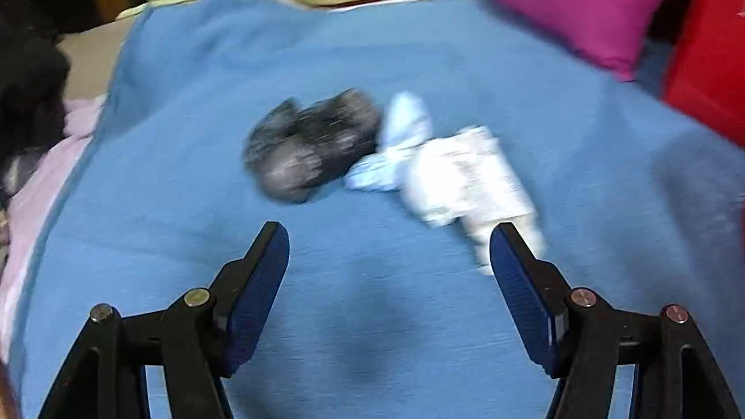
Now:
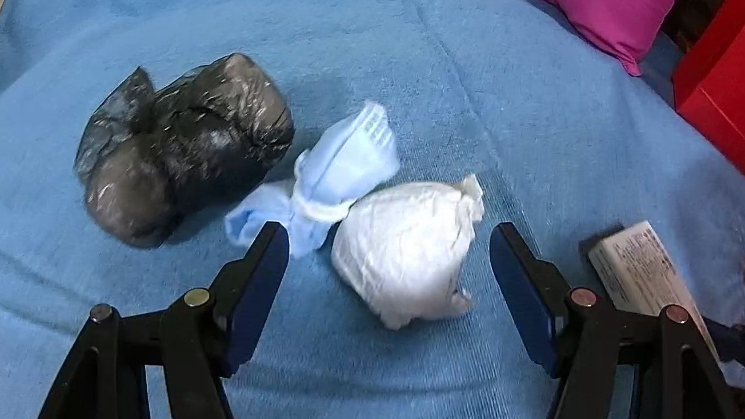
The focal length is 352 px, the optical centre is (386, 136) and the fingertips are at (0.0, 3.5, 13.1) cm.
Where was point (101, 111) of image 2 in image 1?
[261, 125]
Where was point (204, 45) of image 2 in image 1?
[310, 91]
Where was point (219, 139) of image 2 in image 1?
[349, 134]
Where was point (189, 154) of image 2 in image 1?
[331, 142]
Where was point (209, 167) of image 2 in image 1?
[345, 148]
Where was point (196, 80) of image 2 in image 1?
[326, 105]
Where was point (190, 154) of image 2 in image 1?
[332, 142]
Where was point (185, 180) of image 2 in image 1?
[328, 158]
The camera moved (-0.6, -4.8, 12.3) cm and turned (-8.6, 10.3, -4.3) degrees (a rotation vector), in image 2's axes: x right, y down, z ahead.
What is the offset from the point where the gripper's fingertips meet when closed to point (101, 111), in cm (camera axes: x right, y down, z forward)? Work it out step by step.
In image 1: (261, 125)
Lens distortion: too large to triangulate
Depth by eye ≈ 14.5 cm
Right of the camera ≈ -15.6 cm
Down from the camera ≈ -1.4 cm
From the fingertips = (right, down, depth) − fingertips = (-15.6, -1.4, 14.5) − (0.0, 3.5, 13.1) = (-15.6, -4.9, 1.4) cm
Would closing now pinch that exact spot? no
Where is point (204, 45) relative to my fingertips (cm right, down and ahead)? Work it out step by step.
In image 1: (310, 91)
Lens distortion: too large to triangulate
Depth by eye ≈ 24.8 cm
Right of the camera ≈ -14.6 cm
Down from the camera ≈ -7.3 cm
From the fingertips = (right, down, depth) − fingertips = (-14.6, -7.3, 24.8) − (0.0, 3.5, 13.1) = (-14.6, -10.8, 11.7) cm
Would closing now pinch that exact spot? no
